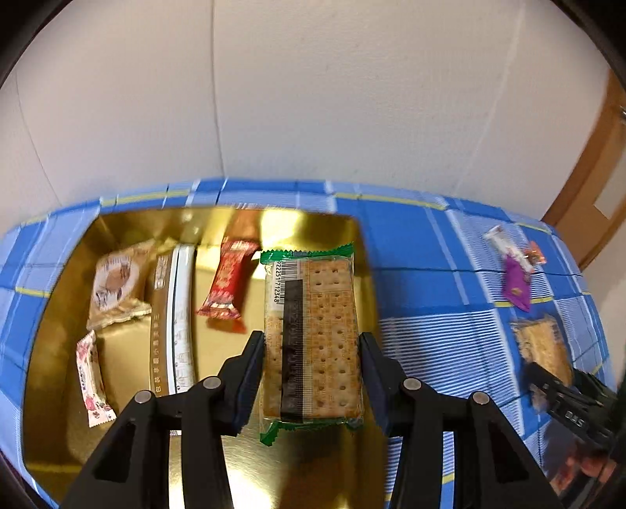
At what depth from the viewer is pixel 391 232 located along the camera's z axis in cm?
25.6

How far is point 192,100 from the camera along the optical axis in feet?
0.698

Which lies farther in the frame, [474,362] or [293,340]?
[474,362]

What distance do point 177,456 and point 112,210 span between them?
12.22 inches

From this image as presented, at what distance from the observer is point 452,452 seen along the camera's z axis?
12.9 centimetres

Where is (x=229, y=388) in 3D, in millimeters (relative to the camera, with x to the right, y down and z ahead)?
(-29, 41, 76)

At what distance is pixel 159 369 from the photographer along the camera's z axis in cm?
14.1

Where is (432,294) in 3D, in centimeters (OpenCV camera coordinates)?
(12.0, 2.1, 21.5)

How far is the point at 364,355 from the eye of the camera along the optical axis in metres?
0.104

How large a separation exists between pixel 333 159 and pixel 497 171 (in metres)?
0.313

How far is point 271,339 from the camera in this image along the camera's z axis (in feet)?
0.373

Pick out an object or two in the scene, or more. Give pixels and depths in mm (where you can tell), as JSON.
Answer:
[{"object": "long brown-and-white pack", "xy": [174, 321], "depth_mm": 165}, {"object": "red bar", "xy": [227, 280], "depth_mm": 182}, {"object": "cracker pack", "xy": [313, 337], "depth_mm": 113}, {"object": "gold box", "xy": [62, 434]}, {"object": "beige pouch", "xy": [116, 284], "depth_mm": 160}]

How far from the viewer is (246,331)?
0.181 meters

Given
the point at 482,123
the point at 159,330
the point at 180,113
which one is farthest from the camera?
the point at 482,123

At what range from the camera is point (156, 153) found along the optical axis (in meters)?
0.262

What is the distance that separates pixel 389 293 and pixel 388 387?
144 millimetres

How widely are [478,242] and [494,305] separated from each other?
0.318 feet

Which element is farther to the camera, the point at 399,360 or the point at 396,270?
the point at 396,270
